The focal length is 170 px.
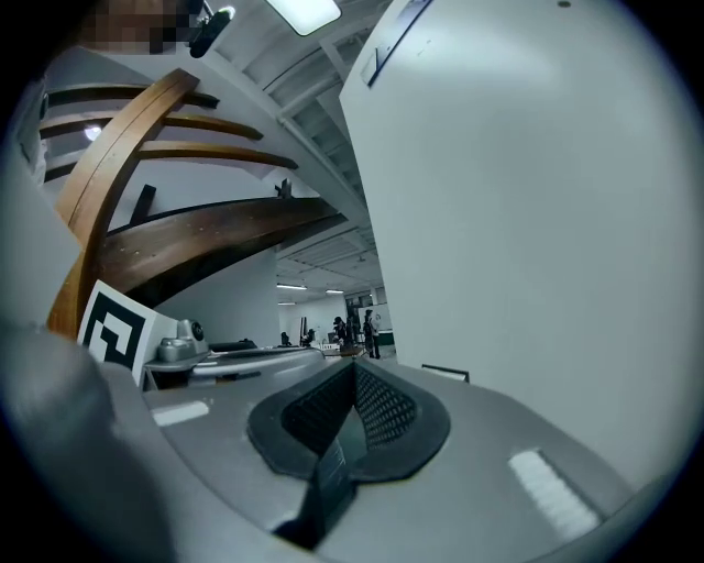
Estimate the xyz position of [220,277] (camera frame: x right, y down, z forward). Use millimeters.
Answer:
(-1483, -10, 1545)

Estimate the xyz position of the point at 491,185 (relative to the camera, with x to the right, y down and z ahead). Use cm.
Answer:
(12.4, -8.5, 11.5)

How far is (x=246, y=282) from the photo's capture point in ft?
6.099

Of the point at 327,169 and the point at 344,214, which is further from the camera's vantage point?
the point at 344,214

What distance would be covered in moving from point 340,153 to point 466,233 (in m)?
1.480

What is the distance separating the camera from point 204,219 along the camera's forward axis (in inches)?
19.49

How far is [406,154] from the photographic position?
206mm

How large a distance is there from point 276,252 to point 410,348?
99.48 inches

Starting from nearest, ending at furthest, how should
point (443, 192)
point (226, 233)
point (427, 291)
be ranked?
1. point (443, 192)
2. point (427, 291)
3. point (226, 233)

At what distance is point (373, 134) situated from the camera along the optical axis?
272mm

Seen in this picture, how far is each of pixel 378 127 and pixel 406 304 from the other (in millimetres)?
330

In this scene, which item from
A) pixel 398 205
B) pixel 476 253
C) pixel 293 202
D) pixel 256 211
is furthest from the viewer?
pixel 293 202

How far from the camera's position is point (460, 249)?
15.3 cm

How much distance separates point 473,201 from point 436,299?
0.113 metres

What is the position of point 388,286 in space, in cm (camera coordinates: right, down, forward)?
(5.4, 1.3, 26.4)

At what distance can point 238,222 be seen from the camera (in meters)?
0.638

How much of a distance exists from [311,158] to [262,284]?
170.1 cm

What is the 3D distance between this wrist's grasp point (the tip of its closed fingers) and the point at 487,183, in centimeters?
19.3

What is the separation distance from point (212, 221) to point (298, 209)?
2.020 ft

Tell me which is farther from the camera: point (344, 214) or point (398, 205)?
point (344, 214)

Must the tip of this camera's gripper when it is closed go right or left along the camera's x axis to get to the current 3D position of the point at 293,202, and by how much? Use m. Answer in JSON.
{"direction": "left", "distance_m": 0.408}

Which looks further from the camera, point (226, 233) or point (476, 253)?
point (226, 233)

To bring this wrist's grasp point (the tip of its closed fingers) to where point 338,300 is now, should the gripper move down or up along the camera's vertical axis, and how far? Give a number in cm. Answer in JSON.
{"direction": "down", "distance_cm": 54.6}

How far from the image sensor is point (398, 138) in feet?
0.698

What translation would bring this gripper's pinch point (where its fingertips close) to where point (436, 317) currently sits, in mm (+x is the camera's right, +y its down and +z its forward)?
(103, -7, 77)

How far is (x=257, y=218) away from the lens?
745 millimetres

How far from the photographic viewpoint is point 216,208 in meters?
0.549
